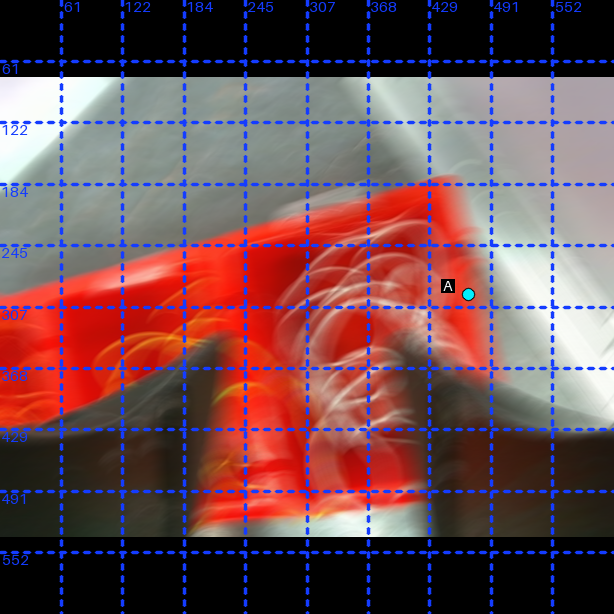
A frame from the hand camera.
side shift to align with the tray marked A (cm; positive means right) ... 7
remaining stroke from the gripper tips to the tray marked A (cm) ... 3
